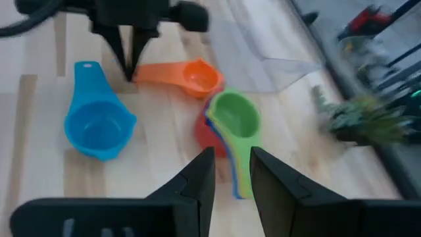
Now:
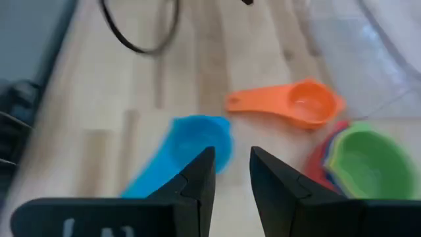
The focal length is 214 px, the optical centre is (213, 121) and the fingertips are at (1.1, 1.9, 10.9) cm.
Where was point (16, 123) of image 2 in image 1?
out of view
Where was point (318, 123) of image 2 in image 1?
[206, 91]
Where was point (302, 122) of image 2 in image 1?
[195, 91]
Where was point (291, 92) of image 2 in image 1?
[186, 68]
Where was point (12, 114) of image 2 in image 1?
out of view
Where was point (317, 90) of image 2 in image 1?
[206, 68]
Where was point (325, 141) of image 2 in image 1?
[207, 100]
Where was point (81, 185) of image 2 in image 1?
out of view
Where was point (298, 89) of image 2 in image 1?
[192, 66]
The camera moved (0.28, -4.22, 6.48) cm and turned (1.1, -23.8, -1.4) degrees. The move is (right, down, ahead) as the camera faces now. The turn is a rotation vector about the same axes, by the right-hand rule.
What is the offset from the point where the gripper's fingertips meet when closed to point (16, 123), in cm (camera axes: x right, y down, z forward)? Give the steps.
Same point in image 1: out of view, so can't triangulate
Estimated depth ≈ 22.5 cm
Right of the camera ≈ -21.1 cm
Down from the camera ≈ 0.2 cm
From the fingertips = (right, down, depth) − fingertips = (-21.1, 0.2, 22.5) − (1.1, 1.9, 10.9) = (-22.2, -1.7, 11.6) cm
Between the fingers? no
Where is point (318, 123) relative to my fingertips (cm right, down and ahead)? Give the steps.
Same point in image 1: (206, 91)
Lens distortion: small
Corrected for the turn = (206, 91) rotated by (-1.1, 23.8, 1.4) degrees = (300, 94)
Shift in y = 94 − 123 = -29 px
Pixels from centre = 94 − 121 = -27 px
Depth = (focal length × move down − pixels from centre × move ahead) / shift = (214 × (-4.22) − (-27) × 6.48) / (-29) = (-903.08 − (-174.96)) / (-29) = -728.12 / (-29) = 25.1 cm
Right of the camera = (x − centre x) × depth / focal length = (318 − 213) × 25.1 / 214 = 12.3 cm
Down from the camera = (y − centre y) × depth / focal length = (123 − 121) × 25.1 / 214 = 0.2 cm
From the fingertips = (right, down, depth) − fingertips = (12.3, 0.2, 25.1) − (1.1, 1.9, 10.9) = (11.2, -1.7, 14.2) cm
Between the fingers? no
